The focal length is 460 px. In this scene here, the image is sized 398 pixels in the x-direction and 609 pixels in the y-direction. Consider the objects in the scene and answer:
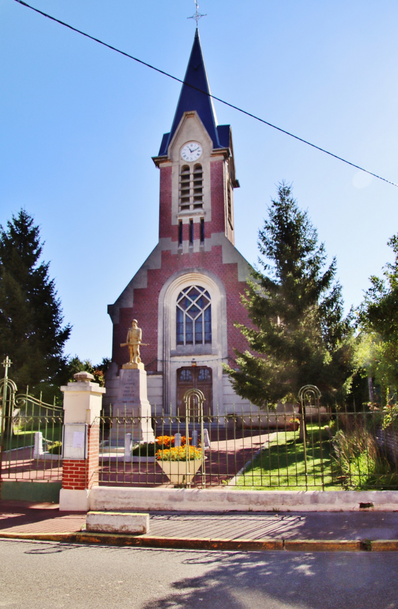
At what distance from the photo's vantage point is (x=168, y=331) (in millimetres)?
24719

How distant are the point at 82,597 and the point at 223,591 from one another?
1.30 meters

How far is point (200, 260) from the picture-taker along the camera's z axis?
25.3 m

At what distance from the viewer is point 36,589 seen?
450 centimetres

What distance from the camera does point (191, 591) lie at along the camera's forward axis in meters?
4.39

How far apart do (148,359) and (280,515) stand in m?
17.7

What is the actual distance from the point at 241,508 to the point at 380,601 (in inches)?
145

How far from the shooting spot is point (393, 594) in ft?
13.9

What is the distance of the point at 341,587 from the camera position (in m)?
4.40

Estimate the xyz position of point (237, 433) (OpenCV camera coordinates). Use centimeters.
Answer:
(166, 549, 1977)

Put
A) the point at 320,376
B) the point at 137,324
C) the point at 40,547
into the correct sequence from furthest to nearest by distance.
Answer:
the point at 137,324 > the point at 320,376 > the point at 40,547

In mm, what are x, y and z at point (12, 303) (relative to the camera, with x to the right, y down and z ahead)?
(-9227, -54, 22969)

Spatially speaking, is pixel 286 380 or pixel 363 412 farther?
pixel 286 380

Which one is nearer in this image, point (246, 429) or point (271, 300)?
point (271, 300)

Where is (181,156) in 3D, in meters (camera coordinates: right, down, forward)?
(-1.03, -8.92, 27.95)

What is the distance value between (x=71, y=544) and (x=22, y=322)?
60.5 feet

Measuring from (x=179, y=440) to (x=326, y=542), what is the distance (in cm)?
478

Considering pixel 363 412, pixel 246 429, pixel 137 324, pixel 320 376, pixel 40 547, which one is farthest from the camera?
pixel 137 324

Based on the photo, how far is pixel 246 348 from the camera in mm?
23297

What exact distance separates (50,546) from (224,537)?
229cm

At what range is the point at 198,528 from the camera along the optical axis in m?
6.56

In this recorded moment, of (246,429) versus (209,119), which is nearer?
(246,429)

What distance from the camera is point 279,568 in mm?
5059
